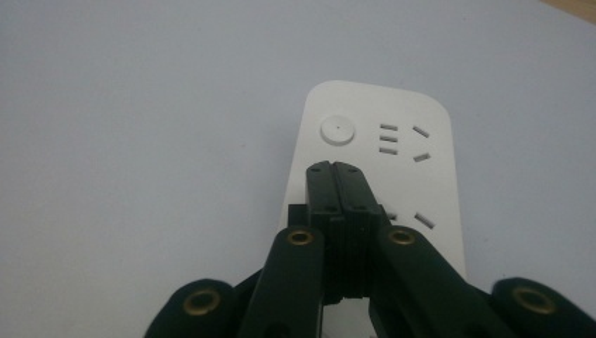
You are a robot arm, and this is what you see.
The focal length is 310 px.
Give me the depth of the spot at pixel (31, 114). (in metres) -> About 0.166 meters.
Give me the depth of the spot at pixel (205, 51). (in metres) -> About 0.197 meters.
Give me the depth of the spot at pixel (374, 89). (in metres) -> About 0.144 meters.
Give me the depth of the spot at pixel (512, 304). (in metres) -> About 0.053 meters.
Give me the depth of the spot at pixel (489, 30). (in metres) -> About 0.223 meters.
